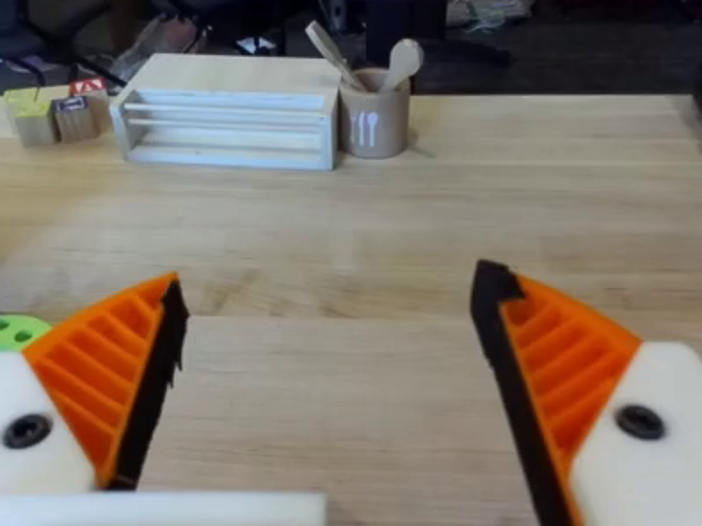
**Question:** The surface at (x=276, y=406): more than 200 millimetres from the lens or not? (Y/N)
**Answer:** Y.

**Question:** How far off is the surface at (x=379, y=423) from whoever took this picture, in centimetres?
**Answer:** 35.0 centimetres from the camera.

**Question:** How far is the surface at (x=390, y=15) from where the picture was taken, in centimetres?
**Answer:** Looks like 147.4 centimetres.

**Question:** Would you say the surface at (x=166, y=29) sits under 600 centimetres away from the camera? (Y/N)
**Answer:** Y.

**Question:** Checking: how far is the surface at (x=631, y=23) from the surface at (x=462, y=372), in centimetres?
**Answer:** Looks like 304.7 centimetres.

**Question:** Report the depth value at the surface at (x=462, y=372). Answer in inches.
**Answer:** Depth: 14.9 inches.

